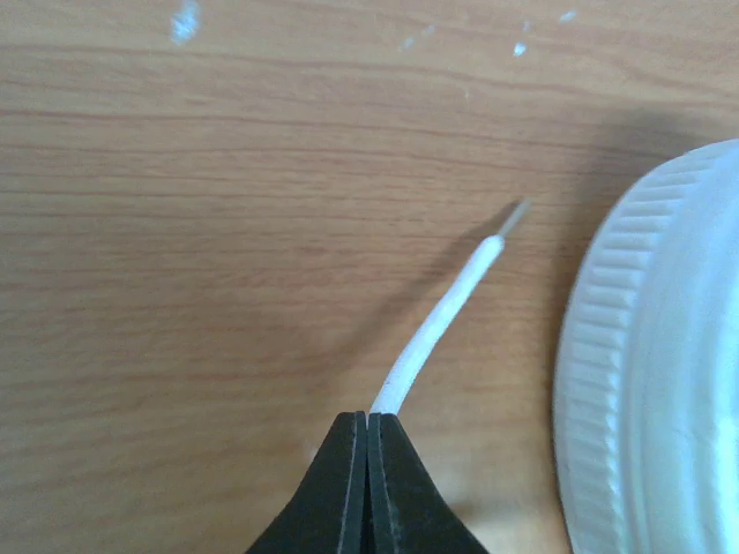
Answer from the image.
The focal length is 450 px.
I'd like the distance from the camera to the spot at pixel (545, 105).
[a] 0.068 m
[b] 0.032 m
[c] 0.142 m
c
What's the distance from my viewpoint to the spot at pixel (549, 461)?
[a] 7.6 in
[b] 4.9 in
b
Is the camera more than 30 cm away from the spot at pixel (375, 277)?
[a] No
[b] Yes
a
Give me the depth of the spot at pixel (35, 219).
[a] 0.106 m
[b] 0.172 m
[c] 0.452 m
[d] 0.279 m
a
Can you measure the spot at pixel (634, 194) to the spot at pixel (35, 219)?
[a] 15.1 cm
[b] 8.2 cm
a
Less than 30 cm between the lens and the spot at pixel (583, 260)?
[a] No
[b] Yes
b
